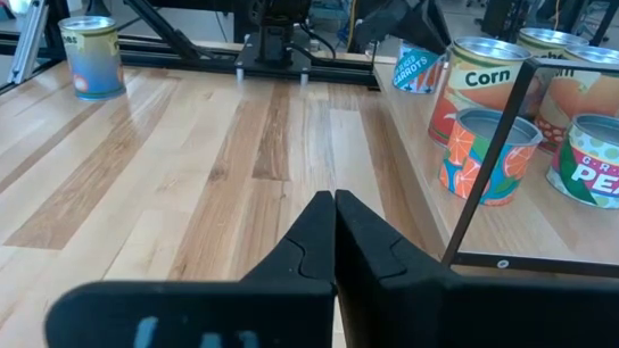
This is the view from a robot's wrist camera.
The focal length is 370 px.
> Which side of the silver-topped can seen at (88, 31), right or left from the camera's view, is farther from the orange-patterned can seen at (485, 64) for a hand to reach in?
left
> Which way should a wrist camera swing, left or right, to re-center its view from the orange-patterned can seen at (485, 64) to the silver-topped can seen at (88, 31)?
left
